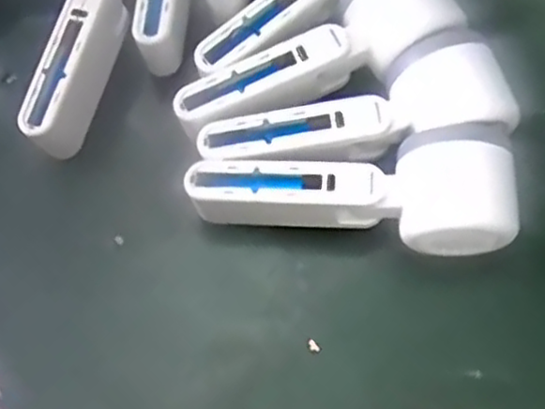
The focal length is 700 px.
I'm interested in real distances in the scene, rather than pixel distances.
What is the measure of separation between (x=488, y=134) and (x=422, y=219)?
6.2 cm

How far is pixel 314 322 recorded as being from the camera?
373 mm

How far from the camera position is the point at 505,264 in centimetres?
38.2

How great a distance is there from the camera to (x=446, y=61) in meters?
0.36

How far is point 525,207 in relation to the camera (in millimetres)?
391

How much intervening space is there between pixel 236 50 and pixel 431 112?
0.11 m

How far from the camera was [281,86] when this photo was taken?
380 mm

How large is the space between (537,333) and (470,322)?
0.04 metres

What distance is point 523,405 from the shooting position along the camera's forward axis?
35.5cm

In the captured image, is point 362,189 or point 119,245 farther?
point 119,245

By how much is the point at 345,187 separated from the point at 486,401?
0.425 ft

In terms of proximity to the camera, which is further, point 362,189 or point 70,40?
point 70,40

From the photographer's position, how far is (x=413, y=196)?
1.161ft

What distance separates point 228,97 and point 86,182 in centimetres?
10.3

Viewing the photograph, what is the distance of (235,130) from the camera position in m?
0.37

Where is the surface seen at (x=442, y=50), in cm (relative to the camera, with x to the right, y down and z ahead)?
(8.7, -7.9, 36.3)

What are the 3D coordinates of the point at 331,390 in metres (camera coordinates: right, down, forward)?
(0.031, 0.097, 0.367)

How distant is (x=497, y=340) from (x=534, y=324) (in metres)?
0.02

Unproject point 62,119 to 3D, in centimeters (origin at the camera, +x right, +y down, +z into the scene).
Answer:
(-11.6, -4.7, 38.4)

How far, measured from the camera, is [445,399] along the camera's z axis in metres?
0.36
